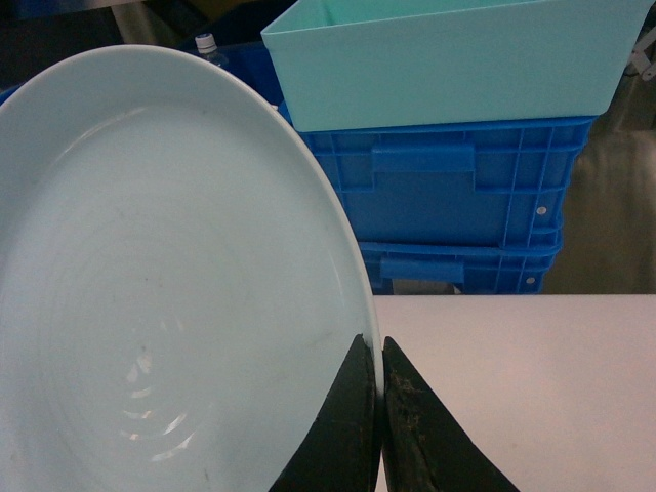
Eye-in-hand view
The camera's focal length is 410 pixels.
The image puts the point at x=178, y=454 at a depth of 12.3cm.
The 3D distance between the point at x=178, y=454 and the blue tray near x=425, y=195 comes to 39.7cm.
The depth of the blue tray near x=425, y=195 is 46.7cm.
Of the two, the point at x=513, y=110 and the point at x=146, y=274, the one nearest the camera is the point at x=146, y=274.
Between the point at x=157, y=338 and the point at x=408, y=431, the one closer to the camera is the point at x=408, y=431.
